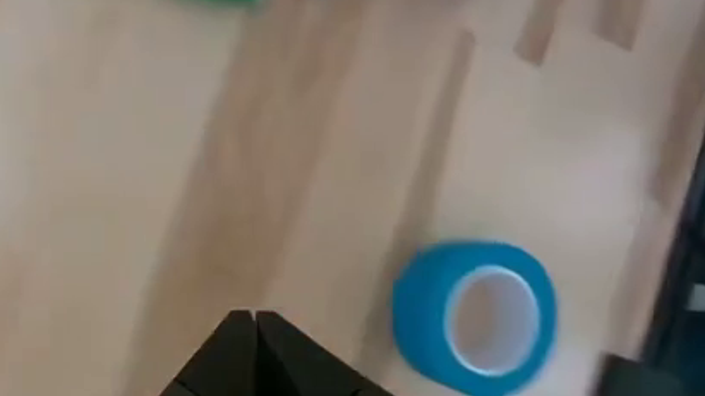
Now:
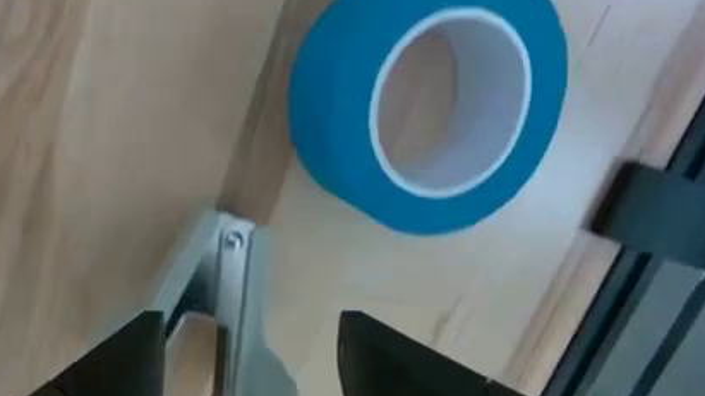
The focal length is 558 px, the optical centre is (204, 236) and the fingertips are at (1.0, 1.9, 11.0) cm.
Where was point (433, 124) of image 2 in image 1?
[481, 331]
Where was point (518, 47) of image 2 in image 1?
[526, 288]
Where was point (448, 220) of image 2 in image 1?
[498, 389]
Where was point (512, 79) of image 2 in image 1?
[525, 307]
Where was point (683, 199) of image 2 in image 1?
[654, 384]
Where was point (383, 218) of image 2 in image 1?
[456, 387]
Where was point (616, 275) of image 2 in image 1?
out of view
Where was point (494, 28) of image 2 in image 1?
[511, 278]
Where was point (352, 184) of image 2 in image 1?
[436, 365]
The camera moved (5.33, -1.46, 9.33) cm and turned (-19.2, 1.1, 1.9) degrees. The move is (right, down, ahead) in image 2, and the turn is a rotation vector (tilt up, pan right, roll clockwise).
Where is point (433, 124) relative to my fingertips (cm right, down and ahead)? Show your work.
Same point in image 1: (481, 331)
Lens distortion: small, but the parallax is too slight for a reliable depth
Estimated depth ~ 15.2 cm
Right of the camera = (x - centre x) * depth / focal length = (433 - 204) * 15.2 / 558 = 6.2 cm
Down from the camera = (y - centre y) * depth / focal length = (124 - 236) * 15.2 / 558 = -3.1 cm
Offset = (right, down, depth) - fingertips = (6.2, -3.1, 15.2) - (1.0, 1.9, 11.0) = (5.2, -5.0, 4.2) cm
Between the fingers? no
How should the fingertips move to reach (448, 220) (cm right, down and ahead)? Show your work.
Same point in image 1: (498, 389)
Lens distortion: small, but the parallax is too slight for a reliable depth
Estimated depth ~ 13.5 cm
Right of the camera = (x - centre x) * depth / focal length = (448 - 204) * 13.5 / 558 = 5.9 cm
Down from the camera = (y - centre y) * depth / focal length = (220 - 236) * 13.5 / 558 = -0.4 cm
Offset = (right, down, depth) - fingertips = (5.9, -0.4, 13.5) - (1.0, 1.9, 11.0) = (4.9, -2.3, 2.5) cm
Between the fingers? no
